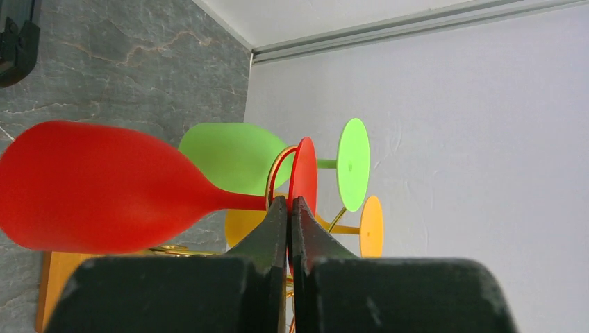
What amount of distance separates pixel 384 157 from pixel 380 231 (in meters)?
0.25

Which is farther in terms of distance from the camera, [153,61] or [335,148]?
[335,148]

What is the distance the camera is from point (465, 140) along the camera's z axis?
49.0cm

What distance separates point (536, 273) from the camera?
16.27 inches

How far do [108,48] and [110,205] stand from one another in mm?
347

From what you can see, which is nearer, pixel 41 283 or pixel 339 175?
pixel 339 175

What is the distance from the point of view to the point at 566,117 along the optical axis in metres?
0.43

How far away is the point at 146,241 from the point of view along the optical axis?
16.7 centimetres

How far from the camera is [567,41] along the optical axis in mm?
450

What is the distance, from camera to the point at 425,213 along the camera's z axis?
497 millimetres

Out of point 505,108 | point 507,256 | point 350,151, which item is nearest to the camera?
point 350,151

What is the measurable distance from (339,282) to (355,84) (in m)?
0.61

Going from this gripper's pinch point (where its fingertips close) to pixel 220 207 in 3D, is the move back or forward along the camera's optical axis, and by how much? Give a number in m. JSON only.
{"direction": "forward", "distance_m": 0.022}

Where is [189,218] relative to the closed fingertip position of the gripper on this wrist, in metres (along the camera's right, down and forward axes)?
(-0.057, 0.012, 0.021)

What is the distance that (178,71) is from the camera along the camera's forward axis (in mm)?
509

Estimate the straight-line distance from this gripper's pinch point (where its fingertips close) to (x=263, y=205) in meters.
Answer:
0.02

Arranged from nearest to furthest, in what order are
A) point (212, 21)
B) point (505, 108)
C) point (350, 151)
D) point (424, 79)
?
point (350, 151), point (505, 108), point (424, 79), point (212, 21)

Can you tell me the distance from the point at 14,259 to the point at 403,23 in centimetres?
67.3

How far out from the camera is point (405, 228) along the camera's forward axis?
0.51 metres

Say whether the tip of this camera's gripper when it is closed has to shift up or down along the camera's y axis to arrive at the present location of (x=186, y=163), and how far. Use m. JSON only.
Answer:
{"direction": "up", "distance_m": 0.019}

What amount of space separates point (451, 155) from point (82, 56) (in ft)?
1.83

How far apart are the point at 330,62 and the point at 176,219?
0.56m

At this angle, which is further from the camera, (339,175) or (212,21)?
(212,21)

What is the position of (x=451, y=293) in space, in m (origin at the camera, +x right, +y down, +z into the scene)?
(0.017, 0.013, 0.032)

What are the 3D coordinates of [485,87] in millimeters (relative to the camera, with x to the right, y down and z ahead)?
(317, -133, 492)

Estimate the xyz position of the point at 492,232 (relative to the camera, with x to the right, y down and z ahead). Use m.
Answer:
(0.300, 0.098, 0.447)

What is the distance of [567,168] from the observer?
420 millimetres
